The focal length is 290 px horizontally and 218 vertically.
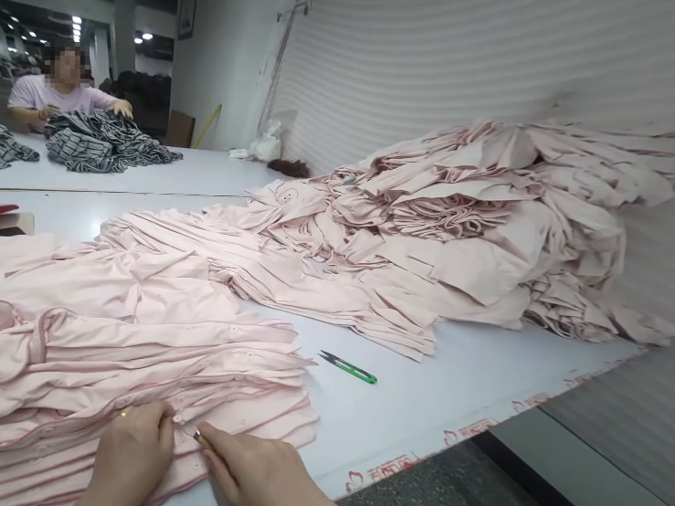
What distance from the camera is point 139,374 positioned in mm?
297

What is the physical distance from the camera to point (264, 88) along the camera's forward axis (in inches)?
90.59

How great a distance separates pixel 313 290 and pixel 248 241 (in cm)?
22.0

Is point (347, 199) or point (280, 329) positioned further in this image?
point (347, 199)

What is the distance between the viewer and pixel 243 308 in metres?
0.550

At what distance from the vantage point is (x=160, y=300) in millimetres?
438

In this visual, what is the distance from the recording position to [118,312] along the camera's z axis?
14.14 inches

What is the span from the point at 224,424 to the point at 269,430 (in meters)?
0.061

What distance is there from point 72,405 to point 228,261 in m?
0.425

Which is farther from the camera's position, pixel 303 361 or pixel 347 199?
pixel 347 199

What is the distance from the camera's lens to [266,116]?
225.7 centimetres

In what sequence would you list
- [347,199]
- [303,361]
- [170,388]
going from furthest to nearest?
1. [347,199]
2. [303,361]
3. [170,388]

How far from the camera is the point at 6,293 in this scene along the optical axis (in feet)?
0.887

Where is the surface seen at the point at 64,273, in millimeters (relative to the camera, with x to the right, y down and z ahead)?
(-433, 37, 347)

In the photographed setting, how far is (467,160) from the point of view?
34.33 inches

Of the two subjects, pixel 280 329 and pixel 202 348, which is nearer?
pixel 202 348

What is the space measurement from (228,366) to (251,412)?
0.273ft

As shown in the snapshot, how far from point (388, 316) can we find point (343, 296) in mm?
106

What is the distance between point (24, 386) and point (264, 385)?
0.312m

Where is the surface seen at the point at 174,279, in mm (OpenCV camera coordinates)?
(-312, 67, 507)

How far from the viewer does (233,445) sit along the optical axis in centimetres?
23.9

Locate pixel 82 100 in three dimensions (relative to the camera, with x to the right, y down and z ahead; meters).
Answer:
(-1.444, -1.243, 1.403)

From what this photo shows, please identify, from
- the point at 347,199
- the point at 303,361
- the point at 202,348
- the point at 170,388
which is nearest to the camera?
the point at 170,388
